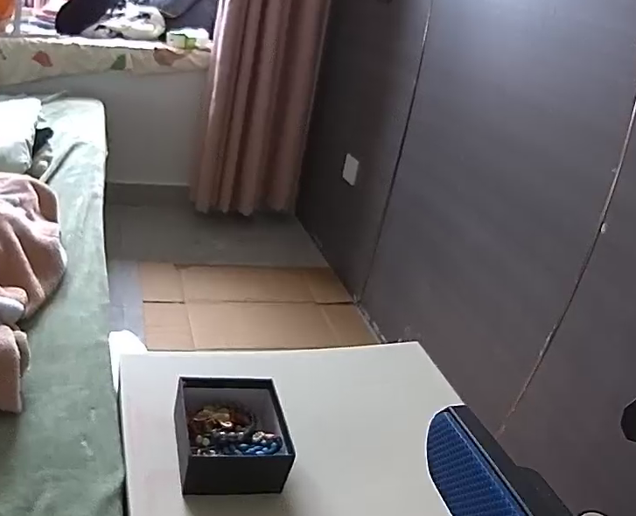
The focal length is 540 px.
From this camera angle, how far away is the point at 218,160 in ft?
6.26

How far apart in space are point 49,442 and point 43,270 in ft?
1.00

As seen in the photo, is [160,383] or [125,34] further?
[125,34]

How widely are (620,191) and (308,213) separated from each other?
141.3 cm

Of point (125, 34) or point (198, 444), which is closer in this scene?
point (198, 444)

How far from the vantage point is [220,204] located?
201.0 cm

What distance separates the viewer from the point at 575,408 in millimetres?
888

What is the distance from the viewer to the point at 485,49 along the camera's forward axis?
1.14 m

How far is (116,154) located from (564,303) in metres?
1.63

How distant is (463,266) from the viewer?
1.24 metres

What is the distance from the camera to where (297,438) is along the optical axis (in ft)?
1.89

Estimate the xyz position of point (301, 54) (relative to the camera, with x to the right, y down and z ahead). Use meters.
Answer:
(-0.039, -0.730, 1.854)

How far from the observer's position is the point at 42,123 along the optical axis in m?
1.25

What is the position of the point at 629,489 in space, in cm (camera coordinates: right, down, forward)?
(54.6, 37.5, 73.8)

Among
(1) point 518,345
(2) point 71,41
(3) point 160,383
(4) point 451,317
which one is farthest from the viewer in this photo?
(2) point 71,41

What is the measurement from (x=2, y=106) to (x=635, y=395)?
4.728 feet

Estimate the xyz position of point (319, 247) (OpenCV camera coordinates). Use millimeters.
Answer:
(7, -37, 2011)

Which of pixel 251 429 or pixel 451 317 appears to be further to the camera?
pixel 451 317

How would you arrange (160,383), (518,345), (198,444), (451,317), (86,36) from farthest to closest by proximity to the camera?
(86,36) > (451,317) > (518,345) > (160,383) > (198,444)

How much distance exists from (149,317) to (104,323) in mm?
766

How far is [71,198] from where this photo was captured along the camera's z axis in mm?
977

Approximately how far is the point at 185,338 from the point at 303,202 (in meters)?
0.96

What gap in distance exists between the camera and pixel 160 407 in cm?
56.3
